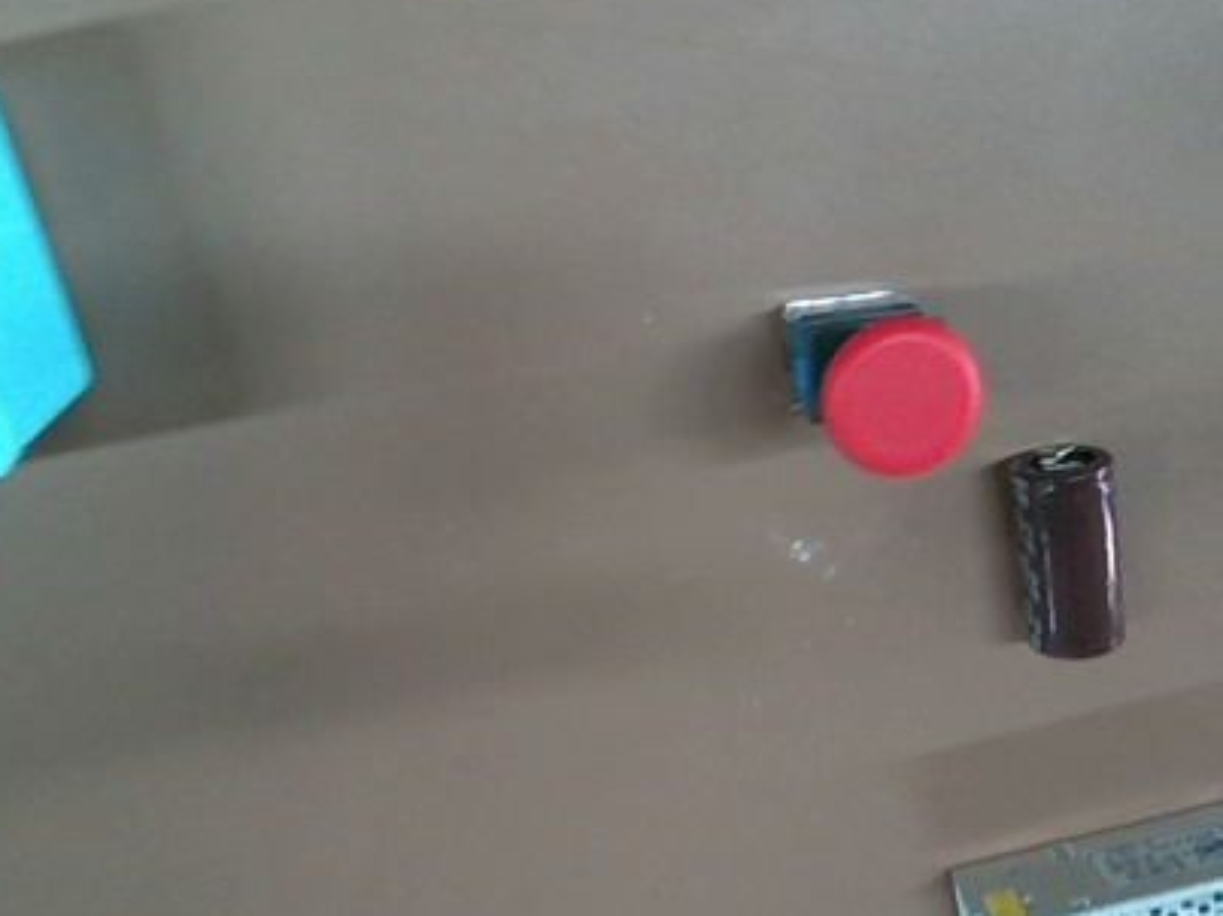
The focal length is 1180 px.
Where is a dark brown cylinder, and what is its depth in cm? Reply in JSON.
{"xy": [1060, 483], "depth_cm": 34.7}
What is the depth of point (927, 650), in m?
0.387
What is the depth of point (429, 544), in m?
0.366
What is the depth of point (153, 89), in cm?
31.8
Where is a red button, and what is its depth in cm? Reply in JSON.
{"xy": [899, 383], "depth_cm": 27.8}
